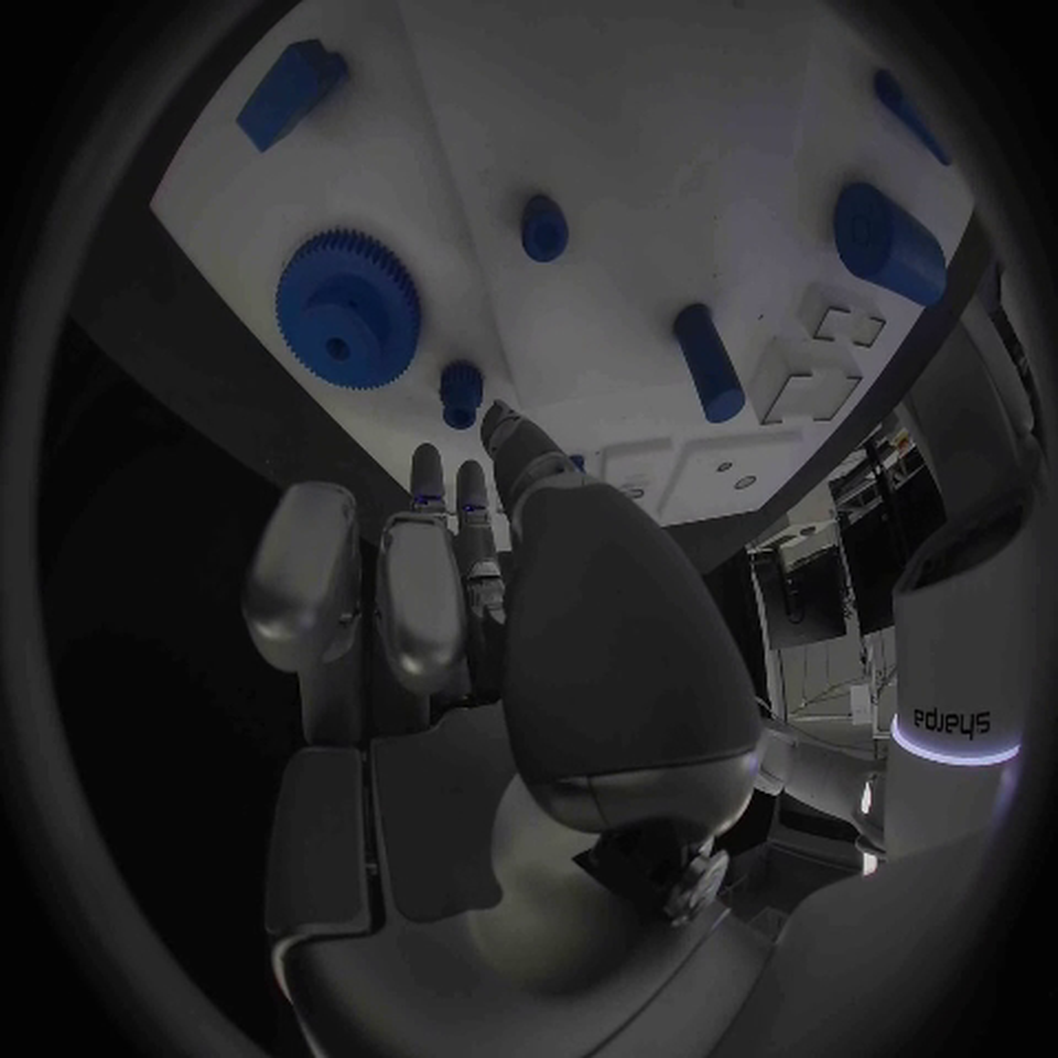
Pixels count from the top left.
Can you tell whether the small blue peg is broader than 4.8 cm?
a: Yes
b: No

b

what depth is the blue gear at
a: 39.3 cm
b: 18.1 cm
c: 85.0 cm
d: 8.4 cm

d

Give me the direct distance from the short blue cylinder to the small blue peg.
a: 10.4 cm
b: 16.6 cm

a

